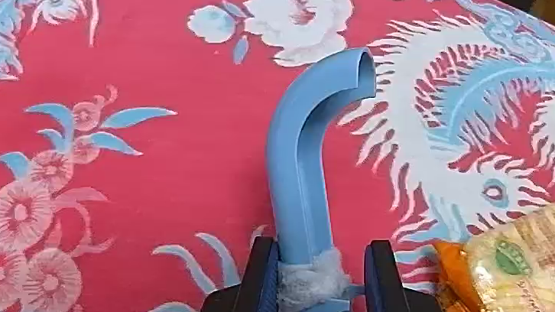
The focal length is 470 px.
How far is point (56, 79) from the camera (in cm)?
16.5
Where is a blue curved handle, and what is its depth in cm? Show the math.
Pixel: (343, 78)
Endpoints: (281, 257), (336, 54)
Size in pixels = sqrt((336 - 281)^2 + (257 - 54)^2) = 210 px
True size: about 5.3 cm
Depth = focal length * true size / size in pixels = 470 * 5.3 / 210 = 11.9 cm
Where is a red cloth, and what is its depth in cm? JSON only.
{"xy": [46, 181], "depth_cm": 13.9}
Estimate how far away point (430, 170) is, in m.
0.189
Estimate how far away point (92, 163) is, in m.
0.149
